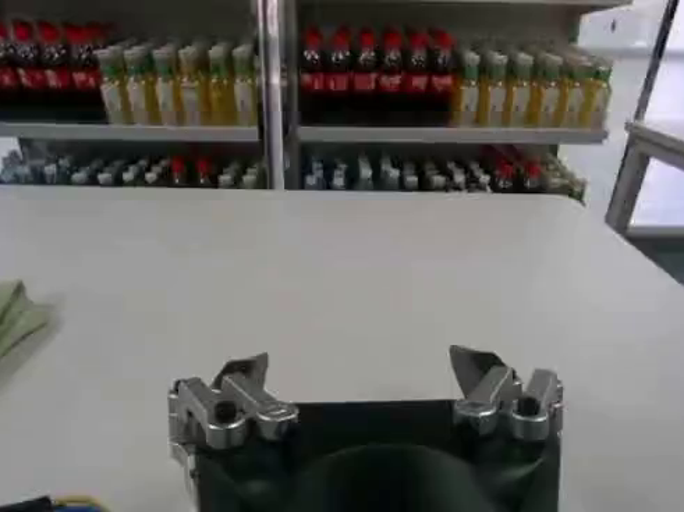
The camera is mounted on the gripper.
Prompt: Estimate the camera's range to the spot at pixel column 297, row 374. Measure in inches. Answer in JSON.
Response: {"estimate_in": 12.9}

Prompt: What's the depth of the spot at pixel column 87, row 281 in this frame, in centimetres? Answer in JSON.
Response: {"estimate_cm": 43.5}

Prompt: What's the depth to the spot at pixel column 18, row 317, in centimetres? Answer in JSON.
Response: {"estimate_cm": 37.0}

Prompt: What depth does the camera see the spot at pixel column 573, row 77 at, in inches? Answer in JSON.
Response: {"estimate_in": 49.9}

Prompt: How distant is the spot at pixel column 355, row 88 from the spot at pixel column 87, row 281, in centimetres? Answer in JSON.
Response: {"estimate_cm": 102.4}

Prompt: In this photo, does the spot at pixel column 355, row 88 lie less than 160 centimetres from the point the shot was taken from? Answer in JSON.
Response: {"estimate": true}

